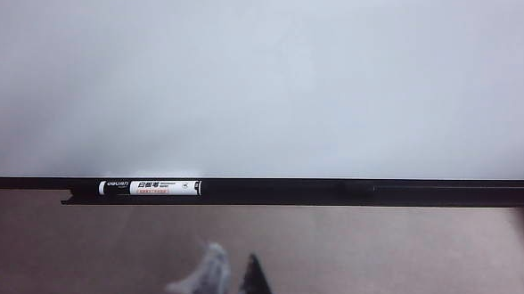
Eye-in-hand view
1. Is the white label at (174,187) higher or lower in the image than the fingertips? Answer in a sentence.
In the image, the white label at (174,187) appears higher than the fingertips.
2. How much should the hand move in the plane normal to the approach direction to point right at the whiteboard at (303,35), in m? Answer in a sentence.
Move the gripper 0.033 meters to the right and 0.043 meters down.
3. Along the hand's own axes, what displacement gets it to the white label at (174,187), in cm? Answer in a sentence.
Shift 10.0 centimeters to the left, 20.3 centimeters down and 27.0 centimeters forward.
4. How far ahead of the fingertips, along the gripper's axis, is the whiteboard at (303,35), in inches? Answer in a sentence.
The remaining forward travel before the fingers are even with the whiteboard at (303,35) is 11.6 inches.
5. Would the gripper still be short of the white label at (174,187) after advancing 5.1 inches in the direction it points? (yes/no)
yes
